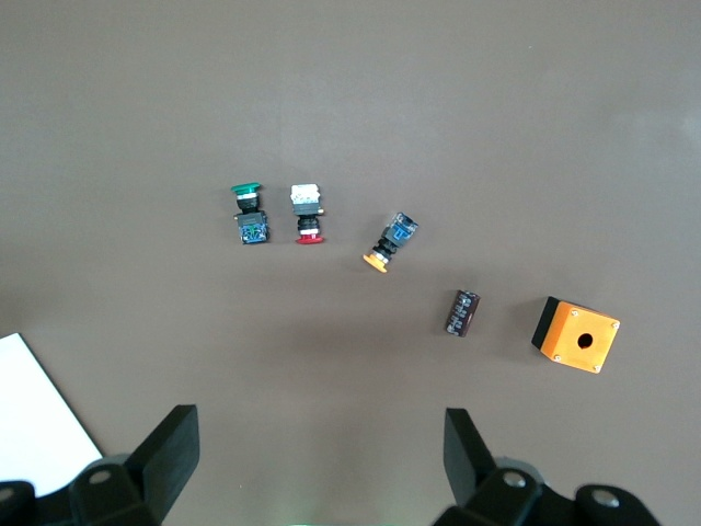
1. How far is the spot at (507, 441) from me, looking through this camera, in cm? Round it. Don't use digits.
sixty-five centimetres
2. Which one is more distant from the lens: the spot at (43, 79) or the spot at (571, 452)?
the spot at (571, 452)
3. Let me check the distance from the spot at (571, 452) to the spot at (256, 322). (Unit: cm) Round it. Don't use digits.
fifty-three centimetres
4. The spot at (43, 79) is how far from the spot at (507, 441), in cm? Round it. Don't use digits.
eighty-three centimetres
